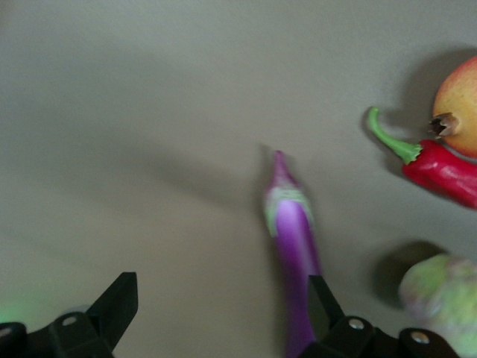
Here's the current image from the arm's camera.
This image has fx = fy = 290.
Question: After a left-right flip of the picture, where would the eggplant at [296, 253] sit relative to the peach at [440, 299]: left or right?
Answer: Right.

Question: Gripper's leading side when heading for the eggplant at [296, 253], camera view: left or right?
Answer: Right.

